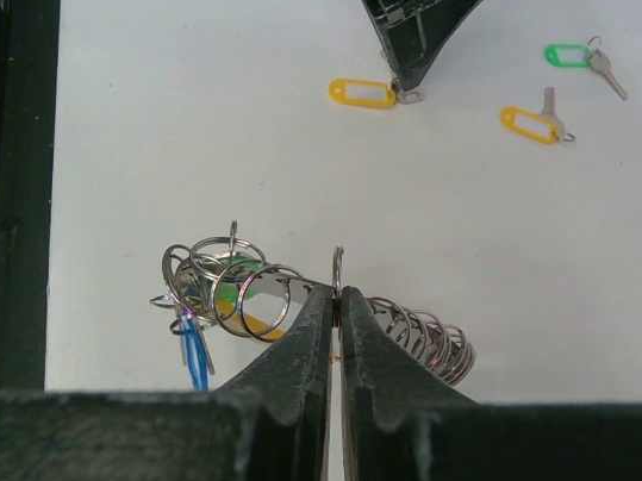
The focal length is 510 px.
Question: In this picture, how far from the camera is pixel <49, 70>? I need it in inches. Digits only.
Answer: 13.3

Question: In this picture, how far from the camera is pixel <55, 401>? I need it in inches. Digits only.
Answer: 1.4

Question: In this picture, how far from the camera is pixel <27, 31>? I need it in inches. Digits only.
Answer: 13.7

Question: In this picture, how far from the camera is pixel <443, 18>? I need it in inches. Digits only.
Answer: 12.3

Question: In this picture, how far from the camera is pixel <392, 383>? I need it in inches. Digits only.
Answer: 3.1

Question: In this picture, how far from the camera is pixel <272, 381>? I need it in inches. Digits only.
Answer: 3.2

